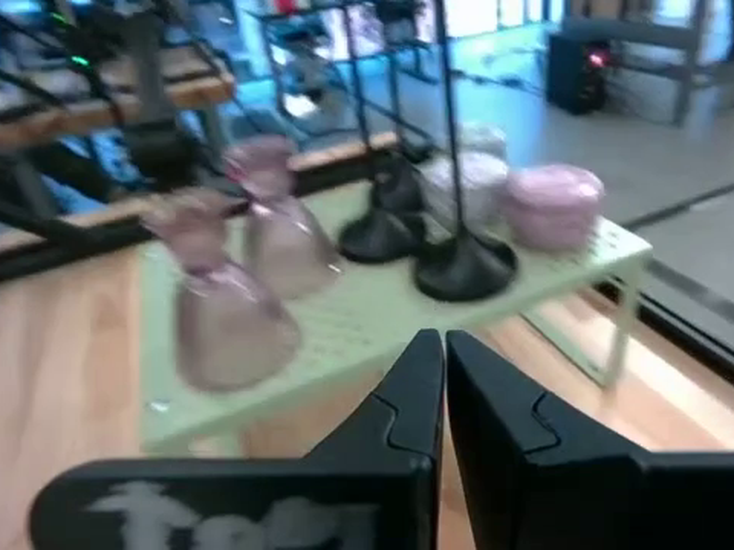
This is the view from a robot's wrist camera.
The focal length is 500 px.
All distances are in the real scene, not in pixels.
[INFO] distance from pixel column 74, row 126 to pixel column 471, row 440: 1782 mm
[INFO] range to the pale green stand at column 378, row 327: 286 mm
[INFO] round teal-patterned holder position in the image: No round teal-patterned holder visible
